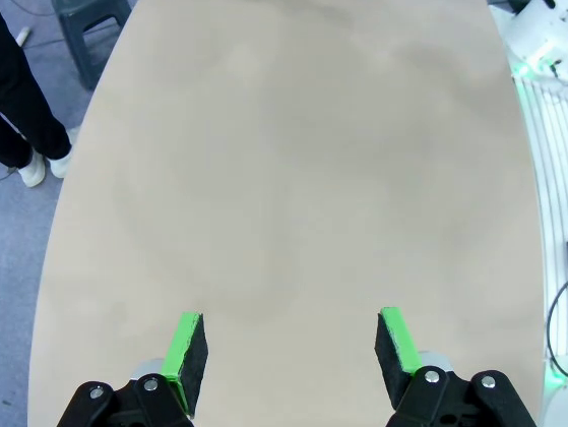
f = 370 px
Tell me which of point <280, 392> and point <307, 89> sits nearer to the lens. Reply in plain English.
Looks like point <280, 392>.
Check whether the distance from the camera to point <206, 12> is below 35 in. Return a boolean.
True
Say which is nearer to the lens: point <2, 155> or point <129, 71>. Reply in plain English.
Point <129, 71>.
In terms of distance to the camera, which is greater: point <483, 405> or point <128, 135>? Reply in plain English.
It's point <128, 135>.
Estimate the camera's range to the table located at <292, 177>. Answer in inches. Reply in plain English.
Close to 15.7 in.
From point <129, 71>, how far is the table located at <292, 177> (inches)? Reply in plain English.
I'd say 10.2 in.
